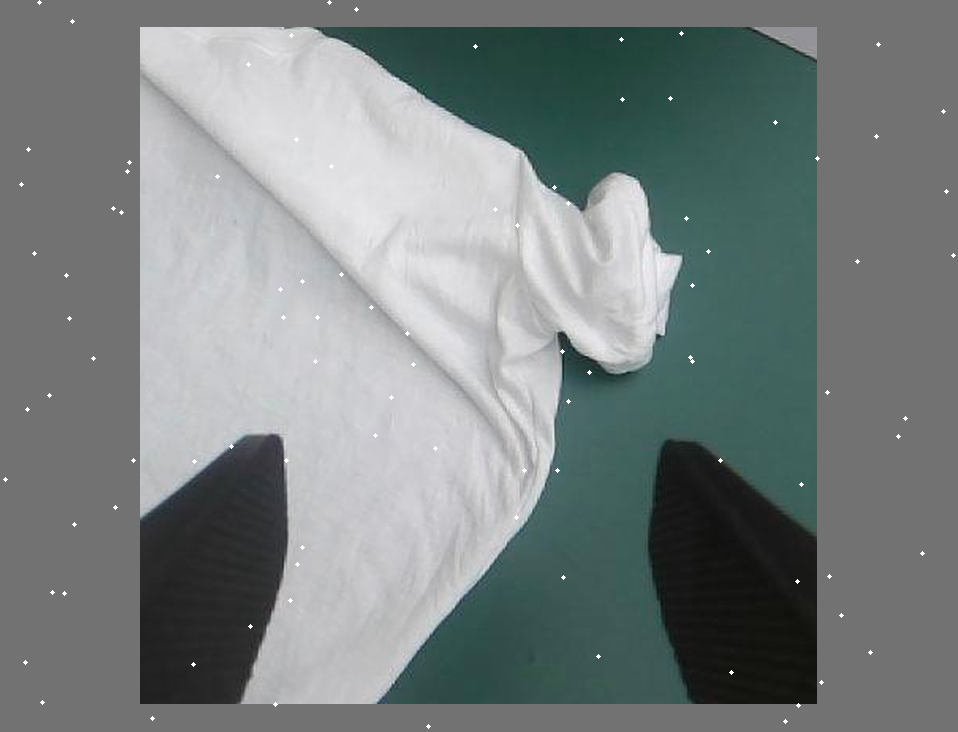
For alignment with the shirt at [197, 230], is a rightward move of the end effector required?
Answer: no
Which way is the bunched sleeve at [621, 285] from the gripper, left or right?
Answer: right
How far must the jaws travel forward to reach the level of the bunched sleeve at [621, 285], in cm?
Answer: 27.9 cm
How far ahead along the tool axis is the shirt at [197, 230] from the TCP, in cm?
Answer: 32.7 cm
